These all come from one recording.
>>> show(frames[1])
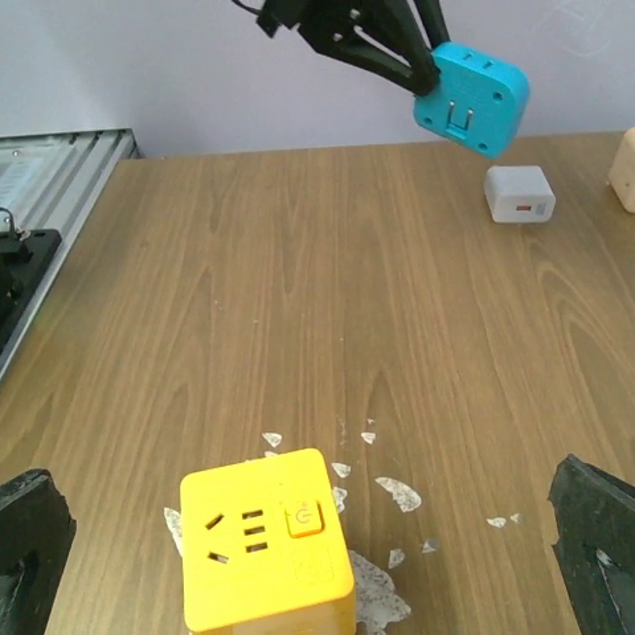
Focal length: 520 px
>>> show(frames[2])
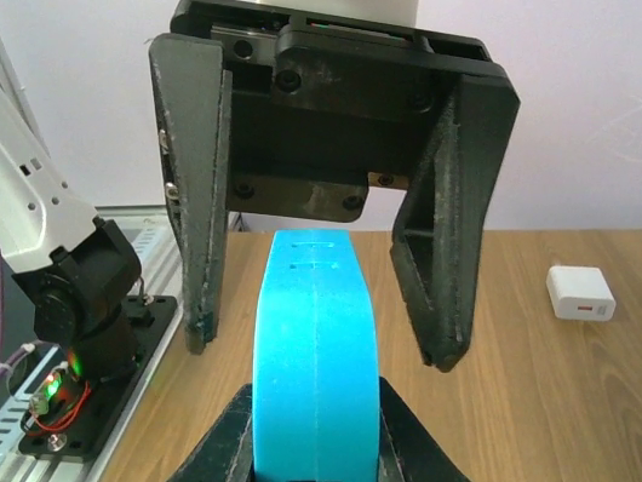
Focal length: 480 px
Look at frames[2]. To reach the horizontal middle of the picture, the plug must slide left.
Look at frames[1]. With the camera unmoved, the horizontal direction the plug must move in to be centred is left.
